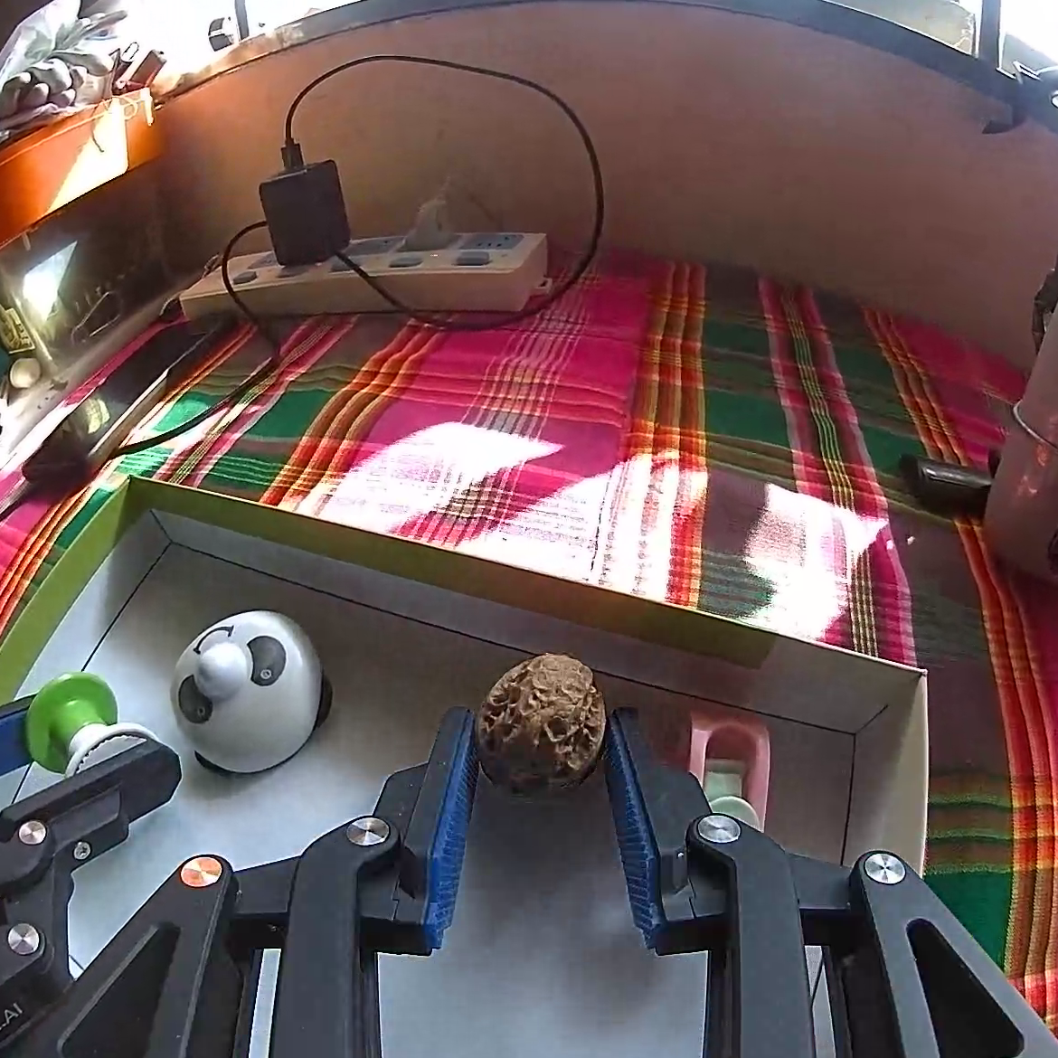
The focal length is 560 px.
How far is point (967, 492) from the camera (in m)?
0.179
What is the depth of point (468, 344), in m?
0.252
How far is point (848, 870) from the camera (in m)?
0.070
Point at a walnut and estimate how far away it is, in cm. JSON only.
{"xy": [542, 736], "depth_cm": 10.2}
